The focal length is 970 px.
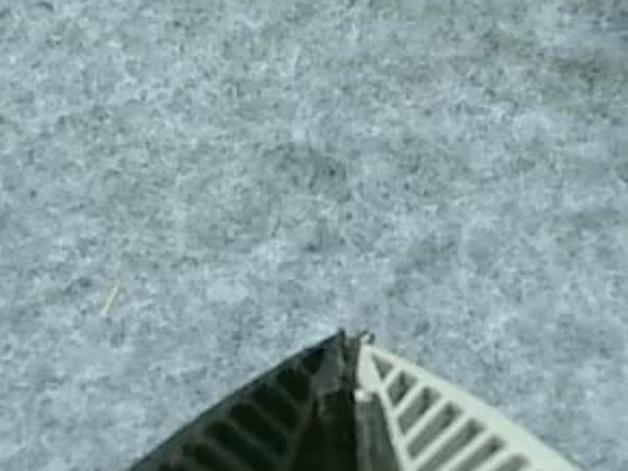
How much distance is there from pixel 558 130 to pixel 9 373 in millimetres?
92

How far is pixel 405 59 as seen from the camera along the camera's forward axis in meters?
0.143

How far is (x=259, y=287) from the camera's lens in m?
0.146

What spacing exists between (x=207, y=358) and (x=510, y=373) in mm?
45

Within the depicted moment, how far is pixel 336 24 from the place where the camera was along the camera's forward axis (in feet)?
0.479

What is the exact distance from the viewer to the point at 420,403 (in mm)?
114

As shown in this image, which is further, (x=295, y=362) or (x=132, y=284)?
(x=132, y=284)

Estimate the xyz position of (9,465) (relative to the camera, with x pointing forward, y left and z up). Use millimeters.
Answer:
(155, 46, -35)

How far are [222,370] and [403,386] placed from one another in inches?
1.46

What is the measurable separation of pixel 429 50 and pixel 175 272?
51 millimetres

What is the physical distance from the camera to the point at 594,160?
134 millimetres

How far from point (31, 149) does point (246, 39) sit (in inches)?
1.52

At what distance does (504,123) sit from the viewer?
0.453 feet

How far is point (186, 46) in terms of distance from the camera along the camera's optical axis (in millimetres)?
152

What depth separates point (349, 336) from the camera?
0.142 metres

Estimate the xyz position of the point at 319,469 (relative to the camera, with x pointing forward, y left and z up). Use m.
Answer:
(0.117, -0.001, -0.028)

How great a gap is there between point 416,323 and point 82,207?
0.055 meters

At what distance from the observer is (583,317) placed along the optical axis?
13.3 cm

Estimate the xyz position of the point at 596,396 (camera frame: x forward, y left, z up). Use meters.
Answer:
(0.132, -0.039, -0.022)
